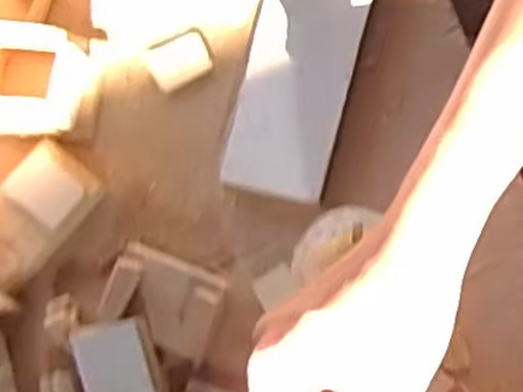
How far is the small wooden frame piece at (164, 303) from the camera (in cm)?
53.1
